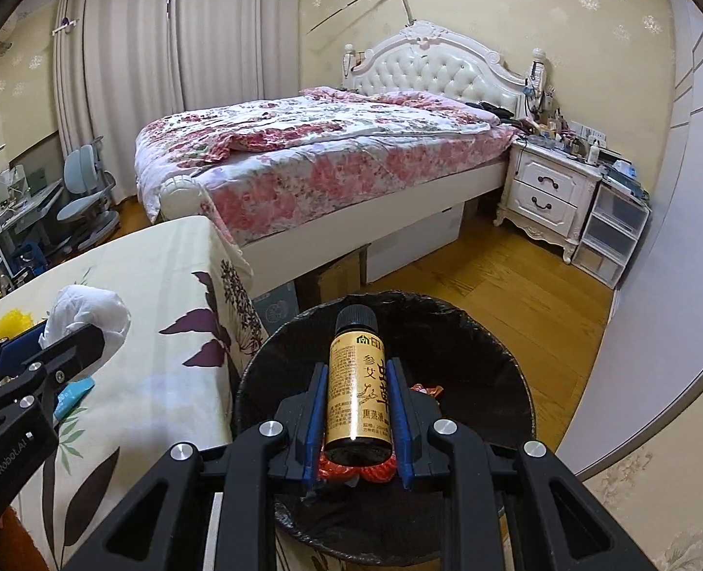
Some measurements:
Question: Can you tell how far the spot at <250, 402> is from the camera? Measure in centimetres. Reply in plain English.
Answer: The range from the camera to the spot at <250, 402> is 24.2 centimetres.

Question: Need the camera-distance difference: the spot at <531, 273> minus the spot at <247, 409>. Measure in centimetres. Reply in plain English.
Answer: The depth of the spot at <531, 273> exceeds that of the spot at <247, 409> by 106.4 centimetres.

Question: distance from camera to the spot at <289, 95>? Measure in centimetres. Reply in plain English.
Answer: The z-distance from the camera to the spot at <289, 95> is 270.2 centimetres.

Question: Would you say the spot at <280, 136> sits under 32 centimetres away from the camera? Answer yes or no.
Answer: no

